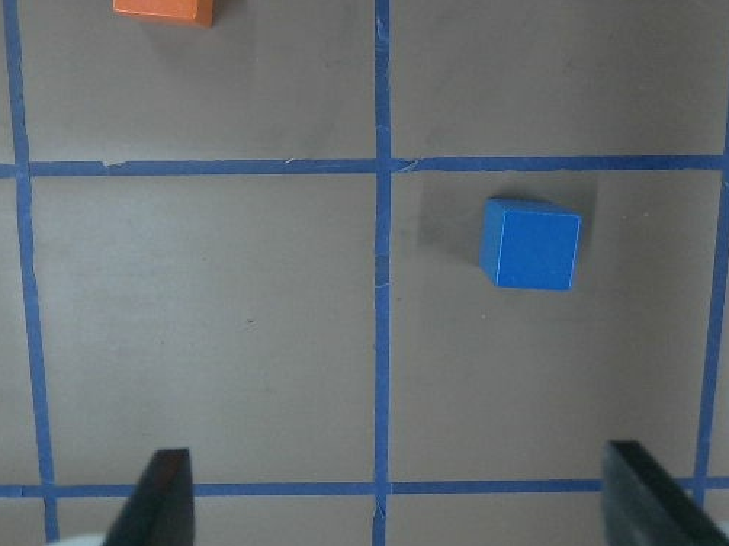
### Where should a robot be, left or right of the blue block located at (529, 237), to push it away from the side edge of the picture it's nearest?
right

### Would the right arm have the shorter reach to the blue block located at (529, 237), if arms stood at the photo's left and right edges?
yes

